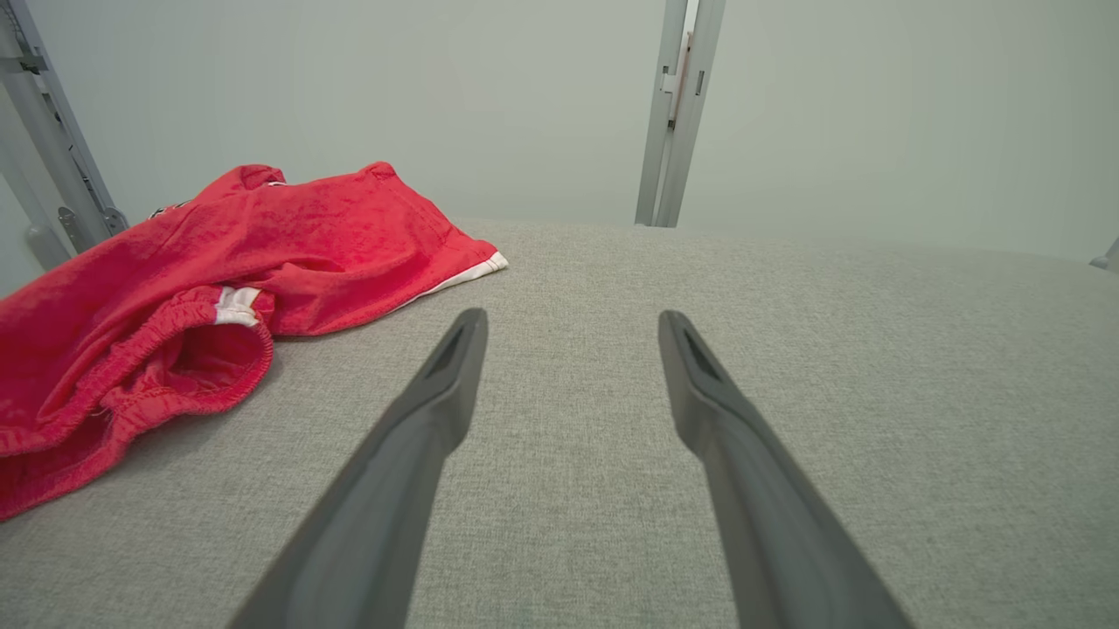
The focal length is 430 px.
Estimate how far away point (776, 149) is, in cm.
70.6
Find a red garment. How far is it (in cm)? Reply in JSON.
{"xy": [137, 330], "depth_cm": 21.4}
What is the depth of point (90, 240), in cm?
73.9
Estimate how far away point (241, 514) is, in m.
0.18
